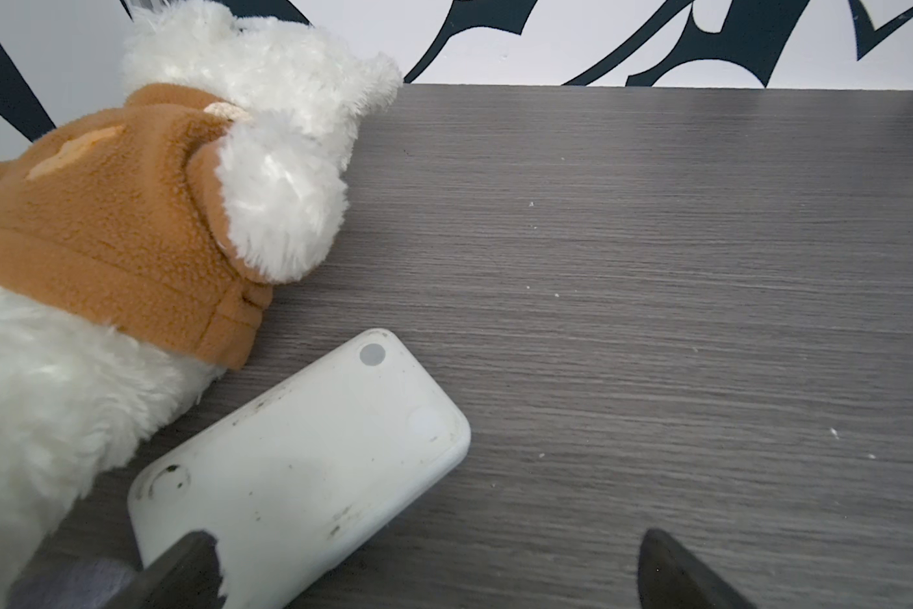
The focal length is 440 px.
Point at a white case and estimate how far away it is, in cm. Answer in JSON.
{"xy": [298, 474], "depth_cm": 14.8}
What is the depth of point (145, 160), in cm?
14.8
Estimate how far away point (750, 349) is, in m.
0.200
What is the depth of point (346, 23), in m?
0.389
